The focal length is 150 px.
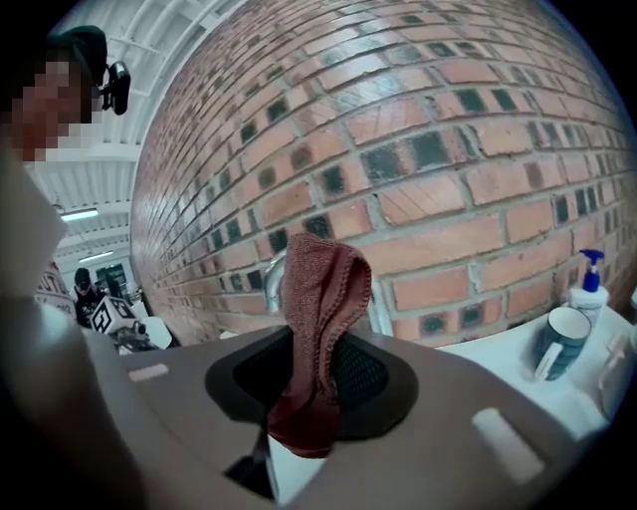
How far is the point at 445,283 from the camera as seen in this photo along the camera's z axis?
0.17m

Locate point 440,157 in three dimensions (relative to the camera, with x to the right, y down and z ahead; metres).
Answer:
(0.161, -0.123, 0.144)

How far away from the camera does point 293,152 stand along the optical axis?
0.22 metres

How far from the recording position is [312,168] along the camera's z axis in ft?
0.71

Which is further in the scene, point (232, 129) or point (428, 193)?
point (232, 129)

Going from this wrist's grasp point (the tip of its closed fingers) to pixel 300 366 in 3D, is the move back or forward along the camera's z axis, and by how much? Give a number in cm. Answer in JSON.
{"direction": "back", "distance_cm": 2.0}

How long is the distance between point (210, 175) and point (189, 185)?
142 mm

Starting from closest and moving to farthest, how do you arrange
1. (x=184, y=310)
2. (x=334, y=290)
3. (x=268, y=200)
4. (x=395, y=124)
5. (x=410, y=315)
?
1. (x=334, y=290)
2. (x=395, y=124)
3. (x=410, y=315)
4. (x=268, y=200)
5. (x=184, y=310)

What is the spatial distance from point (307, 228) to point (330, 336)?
182 millimetres

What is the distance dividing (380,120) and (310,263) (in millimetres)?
224

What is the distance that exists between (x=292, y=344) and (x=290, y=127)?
11.97 inches

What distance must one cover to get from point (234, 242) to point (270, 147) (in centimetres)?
21.6

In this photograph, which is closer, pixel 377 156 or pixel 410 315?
pixel 377 156

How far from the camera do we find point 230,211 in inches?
12.03

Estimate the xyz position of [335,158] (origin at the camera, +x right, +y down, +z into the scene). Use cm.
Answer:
(2.7, -13.7, 19.9)

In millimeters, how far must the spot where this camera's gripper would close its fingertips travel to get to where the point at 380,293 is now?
148

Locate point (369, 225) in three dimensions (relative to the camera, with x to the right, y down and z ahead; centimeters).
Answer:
(7.3, -3.7, 20.1)

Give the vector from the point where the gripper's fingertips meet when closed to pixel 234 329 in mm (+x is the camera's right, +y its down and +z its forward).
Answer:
(-259, 193, 308)

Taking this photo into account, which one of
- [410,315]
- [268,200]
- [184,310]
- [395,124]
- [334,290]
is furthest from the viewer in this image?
[184,310]

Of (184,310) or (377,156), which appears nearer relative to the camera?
(377,156)

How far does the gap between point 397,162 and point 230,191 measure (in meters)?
0.33

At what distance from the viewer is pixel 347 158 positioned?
0.632ft

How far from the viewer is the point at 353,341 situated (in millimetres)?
76

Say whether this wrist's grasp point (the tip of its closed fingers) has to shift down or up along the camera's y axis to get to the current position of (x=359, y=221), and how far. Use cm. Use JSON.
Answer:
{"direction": "up", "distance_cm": 9.6}

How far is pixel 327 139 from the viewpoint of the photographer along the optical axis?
0.20 metres

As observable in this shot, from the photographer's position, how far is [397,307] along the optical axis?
8.11 inches

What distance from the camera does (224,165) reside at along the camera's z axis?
0.29 meters
